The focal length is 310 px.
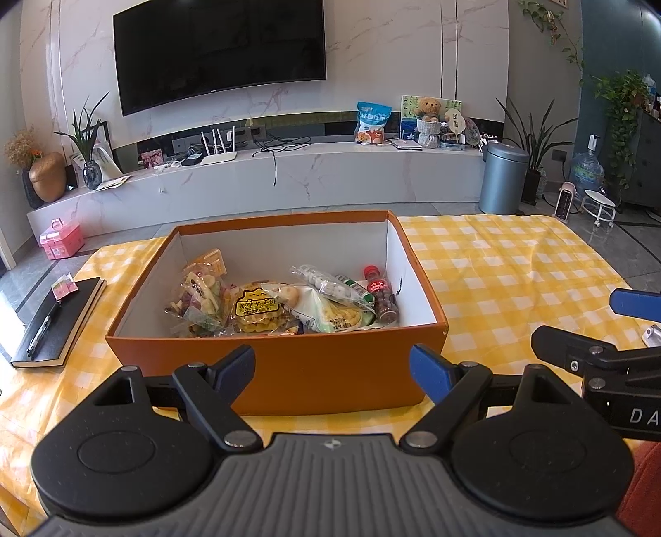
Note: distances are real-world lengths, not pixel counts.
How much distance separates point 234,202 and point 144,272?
1365mm

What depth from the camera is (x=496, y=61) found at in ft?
4.42

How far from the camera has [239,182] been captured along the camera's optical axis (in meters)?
1.50

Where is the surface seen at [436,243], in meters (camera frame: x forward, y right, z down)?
(0.534, 0.191, -0.058)

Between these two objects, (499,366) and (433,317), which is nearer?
(433,317)

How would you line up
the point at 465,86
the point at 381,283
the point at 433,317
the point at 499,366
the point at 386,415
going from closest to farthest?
the point at 433,317 < the point at 386,415 < the point at 499,366 < the point at 381,283 < the point at 465,86

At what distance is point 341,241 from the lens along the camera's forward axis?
40.7cm

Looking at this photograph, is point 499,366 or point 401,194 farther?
point 401,194

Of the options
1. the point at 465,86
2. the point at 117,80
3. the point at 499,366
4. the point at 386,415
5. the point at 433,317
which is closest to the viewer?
the point at 433,317

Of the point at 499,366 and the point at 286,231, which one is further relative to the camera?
the point at 286,231

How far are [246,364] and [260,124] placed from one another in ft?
5.71

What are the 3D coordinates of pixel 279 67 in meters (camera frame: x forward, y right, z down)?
(1.300, -0.265, -1.070)

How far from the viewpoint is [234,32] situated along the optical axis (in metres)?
1.15

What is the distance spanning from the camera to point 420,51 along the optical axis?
1343mm

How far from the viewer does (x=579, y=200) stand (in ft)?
5.35

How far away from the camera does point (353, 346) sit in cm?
22.5

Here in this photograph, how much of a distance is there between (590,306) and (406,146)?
138.2 centimetres

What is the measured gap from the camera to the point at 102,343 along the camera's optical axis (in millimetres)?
351

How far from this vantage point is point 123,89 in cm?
121.0

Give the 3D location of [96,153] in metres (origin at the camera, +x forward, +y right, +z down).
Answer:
(1.397, -1.462, -0.766)

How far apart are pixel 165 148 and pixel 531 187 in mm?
2317

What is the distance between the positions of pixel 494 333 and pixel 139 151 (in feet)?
6.73

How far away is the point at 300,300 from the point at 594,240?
1.91 metres
